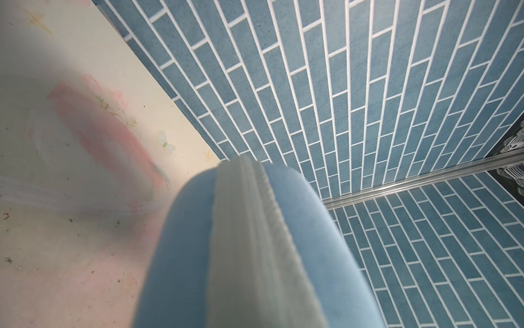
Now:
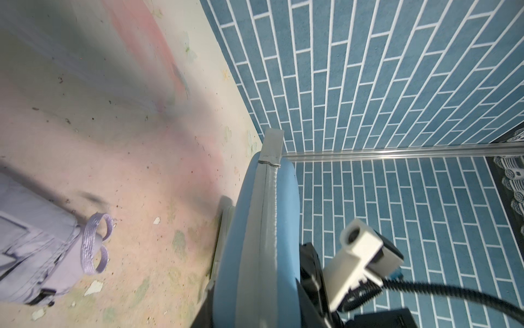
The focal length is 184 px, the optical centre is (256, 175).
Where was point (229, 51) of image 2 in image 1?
[209, 134]
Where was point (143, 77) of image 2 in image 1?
[113, 183]
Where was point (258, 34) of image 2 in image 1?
[232, 116]
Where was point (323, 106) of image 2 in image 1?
[309, 160]
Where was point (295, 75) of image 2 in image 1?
[274, 141]
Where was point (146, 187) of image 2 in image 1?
[115, 310]
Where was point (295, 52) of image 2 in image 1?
[269, 122]
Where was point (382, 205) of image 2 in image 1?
[404, 246]
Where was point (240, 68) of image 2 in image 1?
[222, 146]
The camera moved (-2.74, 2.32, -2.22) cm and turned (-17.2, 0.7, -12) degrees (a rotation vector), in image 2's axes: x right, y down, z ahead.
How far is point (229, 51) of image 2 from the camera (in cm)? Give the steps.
In image 1: (209, 134)
Lens distortion: small, but non-square pixels can throw off triangulation
Depth ≈ 46.6 cm
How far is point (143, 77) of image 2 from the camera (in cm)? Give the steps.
In image 1: (113, 183)
Lens distortion: small, but non-square pixels can throw off triangulation
Depth ≈ 24.4 cm
